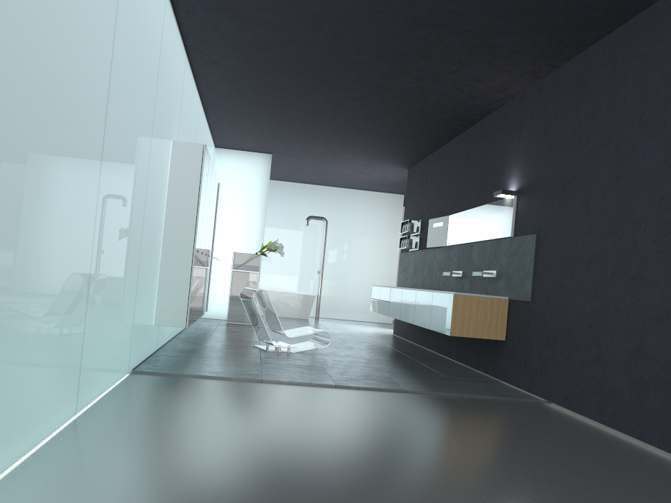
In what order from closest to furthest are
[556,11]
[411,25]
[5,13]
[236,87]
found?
[5,13]
[556,11]
[411,25]
[236,87]

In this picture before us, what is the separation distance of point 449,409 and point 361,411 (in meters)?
0.96

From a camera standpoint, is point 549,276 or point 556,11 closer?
point 556,11

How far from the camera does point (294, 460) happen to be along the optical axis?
3.80 m

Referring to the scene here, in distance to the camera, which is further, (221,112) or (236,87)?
(221,112)

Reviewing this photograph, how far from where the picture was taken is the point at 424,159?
13.2 meters

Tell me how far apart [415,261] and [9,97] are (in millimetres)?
10765

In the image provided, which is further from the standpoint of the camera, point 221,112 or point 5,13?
point 221,112

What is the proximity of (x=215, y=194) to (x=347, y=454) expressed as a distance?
264 inches

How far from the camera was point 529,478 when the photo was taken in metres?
3.89

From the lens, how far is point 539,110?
25.8 ft

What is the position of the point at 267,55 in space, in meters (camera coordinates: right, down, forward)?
(-0.84, -2.43, 7.97)

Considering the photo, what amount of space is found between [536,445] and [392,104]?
6065 millimetres

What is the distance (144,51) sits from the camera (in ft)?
18.3

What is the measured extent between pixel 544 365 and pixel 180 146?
16.1 ft

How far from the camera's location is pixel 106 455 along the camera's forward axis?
140 inches

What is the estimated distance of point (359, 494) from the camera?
3291 millimetres

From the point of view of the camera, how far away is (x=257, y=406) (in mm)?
5278

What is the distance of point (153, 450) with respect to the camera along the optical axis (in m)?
3.74

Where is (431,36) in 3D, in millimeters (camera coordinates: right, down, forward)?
(1031, -2302, 6880)

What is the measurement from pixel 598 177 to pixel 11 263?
536cm

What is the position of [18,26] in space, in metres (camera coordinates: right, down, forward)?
(-1.38, -0.98, 2.81)

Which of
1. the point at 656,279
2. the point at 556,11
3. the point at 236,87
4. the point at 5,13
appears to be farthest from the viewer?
the point at 236,87
